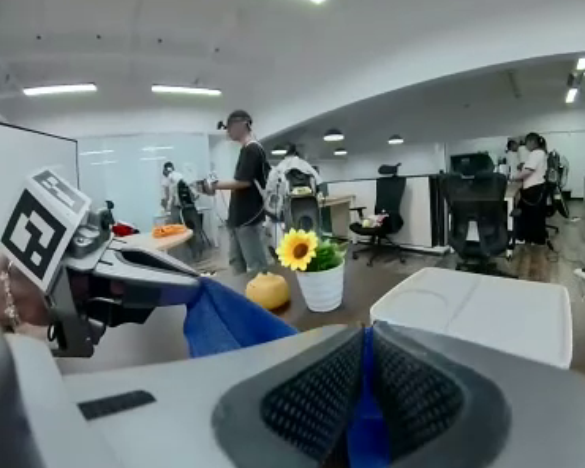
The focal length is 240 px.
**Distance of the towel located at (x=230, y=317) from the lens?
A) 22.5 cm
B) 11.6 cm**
A) 22.5 cm

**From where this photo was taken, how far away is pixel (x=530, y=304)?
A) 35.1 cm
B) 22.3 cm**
B) 22.3 cm

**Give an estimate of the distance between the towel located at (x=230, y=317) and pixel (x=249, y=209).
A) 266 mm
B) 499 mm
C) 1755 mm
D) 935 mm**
C) 1755 mm

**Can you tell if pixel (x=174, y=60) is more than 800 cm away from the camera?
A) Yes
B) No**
B) No

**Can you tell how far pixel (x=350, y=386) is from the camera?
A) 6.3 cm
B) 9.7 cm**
B) 9.7 cm

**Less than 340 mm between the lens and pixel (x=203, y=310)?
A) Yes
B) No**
A) Yes

